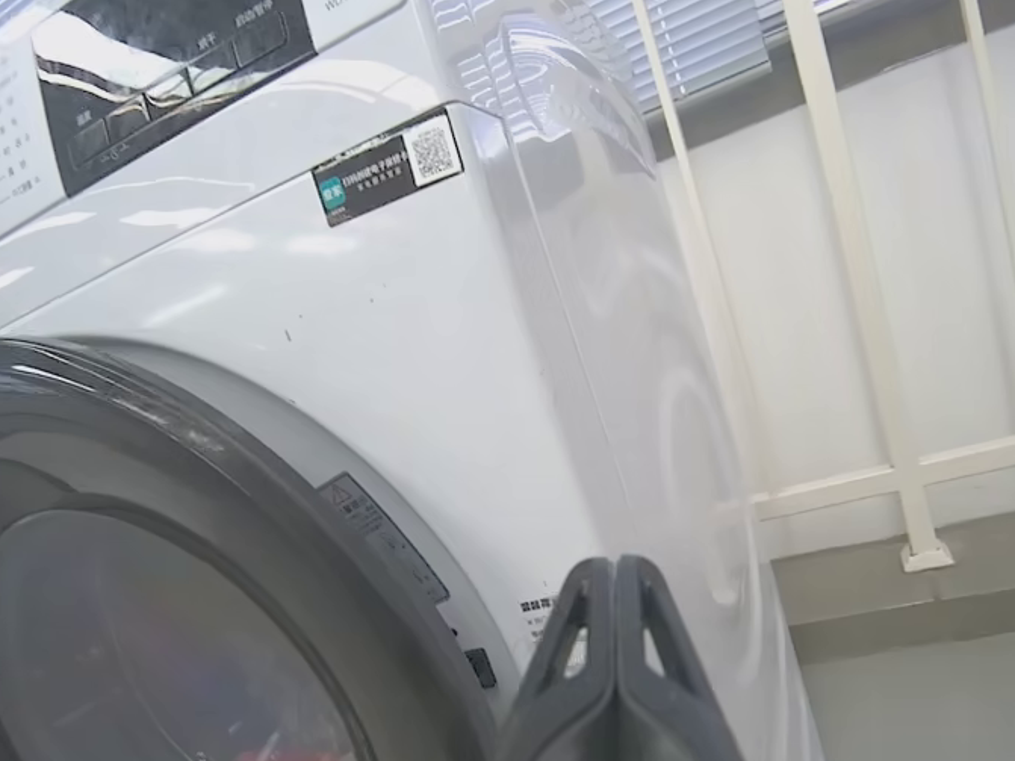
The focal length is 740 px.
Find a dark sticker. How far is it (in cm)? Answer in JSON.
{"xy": [387, 167], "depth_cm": 28.6}
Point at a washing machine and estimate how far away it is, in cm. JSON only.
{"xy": [350, 371], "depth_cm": 30.7}
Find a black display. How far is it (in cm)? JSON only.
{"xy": [168, 37], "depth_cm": 29.9}
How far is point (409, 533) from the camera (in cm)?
31.8
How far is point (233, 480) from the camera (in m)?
0.294
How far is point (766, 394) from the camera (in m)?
1.029
